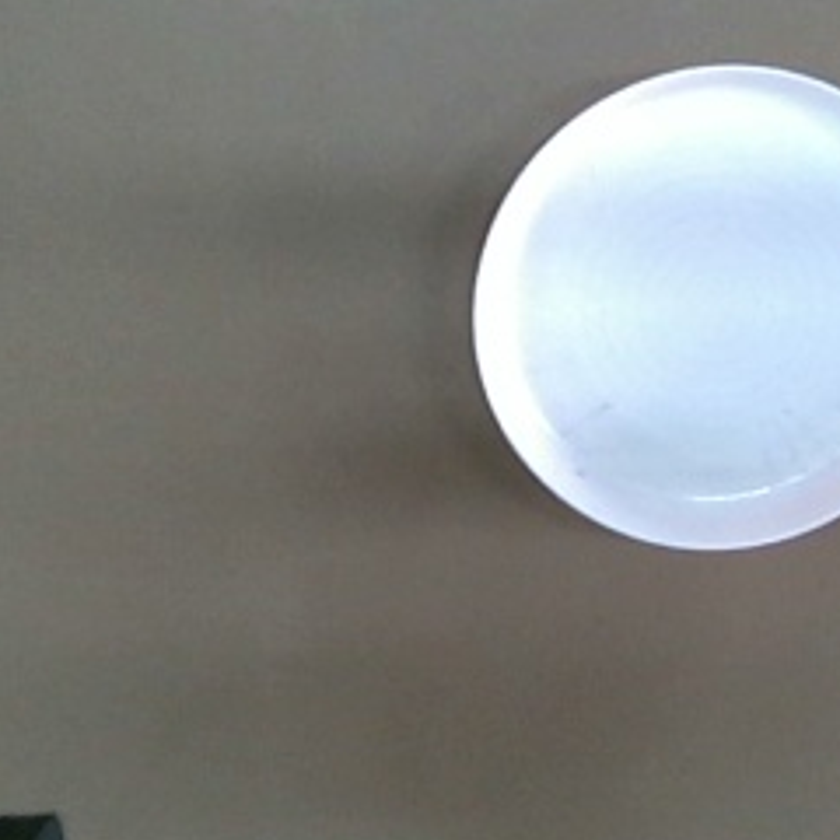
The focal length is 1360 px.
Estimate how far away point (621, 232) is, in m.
0.508
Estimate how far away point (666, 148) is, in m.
0.499
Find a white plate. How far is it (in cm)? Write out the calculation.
Position in the image: (722, 271)
Endpoints: (721, 68), (721, 547)
Apparent span = 547 - 68 = 479 px
Physical span: about 18.5 cm
Depth = focal length * physical span / apparent span = 1360 * 18.5 / 479 = 52.5 cm
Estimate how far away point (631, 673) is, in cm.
56.5
